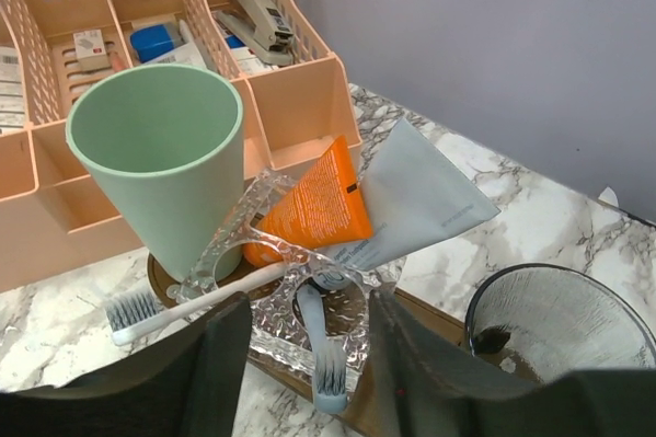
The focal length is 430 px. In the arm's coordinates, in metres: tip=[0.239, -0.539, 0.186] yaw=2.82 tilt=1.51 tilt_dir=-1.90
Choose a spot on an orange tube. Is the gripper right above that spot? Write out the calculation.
Orange tube: at (321, 213)
Spot straight below the gripper: (303, 424)
Gap right in the picture ≈ 0.006 m
Gap up in the picture ≈ 0.060 m
Picture right, in the arm's axes = (cos(yaw), sin(yaw)) = (cos(2.82), sin(2.82)) = (-0.949, 0.316)
Picture up, in the arm's axes = (-sin(yaw), cos(yaw)) = (-0.316, -0.949)
Move = gap right × picture right + gap up × picture up = 0.006 × (-0.949, 0.316) + 0.060 × (-0.316, -0.949) = (-0.025, -0.055) m
New position = tip + move = (0.239, -0.539) + (-0.025, -0.055) = (0.214, -0.594) m
Distance to move = √((-0.025)² + (-0.055)²) = 0.060 m
Lined up (within 0.02 m)? 0.060 ≥ 0.02, so no
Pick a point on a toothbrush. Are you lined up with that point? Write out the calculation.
Toothbrush: at (139, 309)
Spot straight below the gripper: (303, 424)
Gap right in the picture ≈ -0.060 m
Gap up in the picture ≈ 0.001 m
Picture right, in the arm's axes = (cos(yaw), sin(yaw)) = (cos(2.82), sin(2.82)) = (-0.949, 0.316)
Picture up, in the arm's axes = (-sin(yaw), cos(yaw)) = (-0.316, -0.949)
Move = gap right × picture right + gap up × picture up = -0.060 × (-0.949, 0.316) + 0.001 × (-0.316, -0.949) = (0.057, -0.020) m
New position = tip + move = (0.239, -0.539) + (0.057, -0.020) = (0.296, -0.559) m
Distance to move = √(0.057² + (-0.020)²) = 0.060 m
Lined up (within 0.02 m)? 0.060 ≥ 0.02, so no
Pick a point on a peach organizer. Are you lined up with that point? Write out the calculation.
Peach organizer: at (46, 221)
Spot straight below the gripper: (303, 424)
Gap right in the picture ≈ -0.178 m
Gap up in the picture ≈ 0.115 m
Picture right, in the arm's axes = (cos(yaw), sin(yaw)) = (cos(2.82), sin(2.82)) = (-0.949, 0.316)
Picture up, in the arm's axes = (-sin(yaw), cos(yaw)) = (-0.316, -0.949)
Move = gap right × picture right + gap up × picture up = -0.178 × (-0.949, 0.316) + 0.115 × (-0.316, -0.949) = (0.133, -0.165) m
New position = tip + move = (0.239, -0.539) + (0.133, -0.165) = (0.372, -0.704) m
Distance to move = √(0.133² + (-0.165)²) = 0.212 m
Lined up (within 0.02 m)? 0.212 ≥ 0.02, so no
